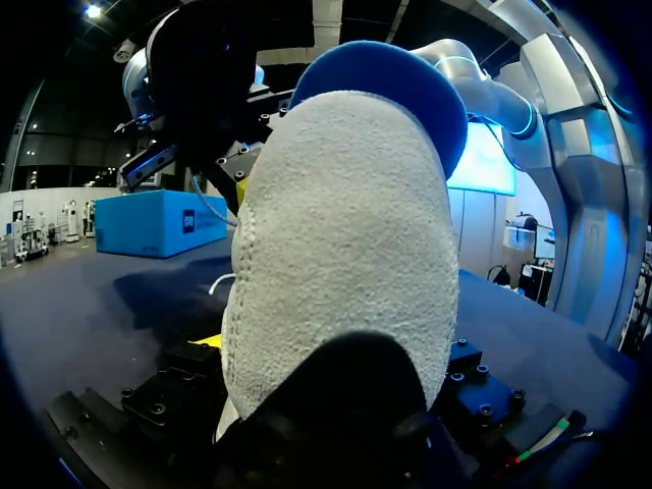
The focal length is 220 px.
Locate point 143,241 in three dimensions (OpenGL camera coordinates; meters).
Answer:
(-0.393, 0.016, -0.344)

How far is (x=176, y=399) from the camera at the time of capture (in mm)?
49

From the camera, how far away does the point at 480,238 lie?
2125 mm

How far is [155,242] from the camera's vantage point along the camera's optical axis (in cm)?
34.7

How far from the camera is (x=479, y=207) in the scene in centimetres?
206.3

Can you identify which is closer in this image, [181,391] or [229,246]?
[181,391]

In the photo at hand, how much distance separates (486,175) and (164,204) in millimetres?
2080

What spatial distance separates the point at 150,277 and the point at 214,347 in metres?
0.264

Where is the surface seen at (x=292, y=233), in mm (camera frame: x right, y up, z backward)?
(-8, 4, -56)

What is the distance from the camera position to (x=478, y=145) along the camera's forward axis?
4.531 ft

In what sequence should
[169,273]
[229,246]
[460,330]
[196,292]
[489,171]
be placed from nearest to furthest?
[460,330], [196,292], [169,273], [229,246], [489,171]

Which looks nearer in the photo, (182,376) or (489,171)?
(182,376)

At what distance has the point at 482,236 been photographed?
2.110m

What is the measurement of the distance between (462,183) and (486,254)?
3.916 feet

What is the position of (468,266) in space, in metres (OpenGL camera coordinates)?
(1.772, -0.210, -2.231)

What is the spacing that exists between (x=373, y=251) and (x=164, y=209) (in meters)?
0.448

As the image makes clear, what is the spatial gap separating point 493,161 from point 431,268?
205.3 centimetres

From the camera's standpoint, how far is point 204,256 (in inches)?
16.16

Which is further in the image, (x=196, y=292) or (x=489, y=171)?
(x=489, y=171)

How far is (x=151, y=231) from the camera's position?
1.122ft

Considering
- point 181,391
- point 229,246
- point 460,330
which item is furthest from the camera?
point 229,246

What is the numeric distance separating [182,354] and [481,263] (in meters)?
2.926

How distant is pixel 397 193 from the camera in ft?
0.192
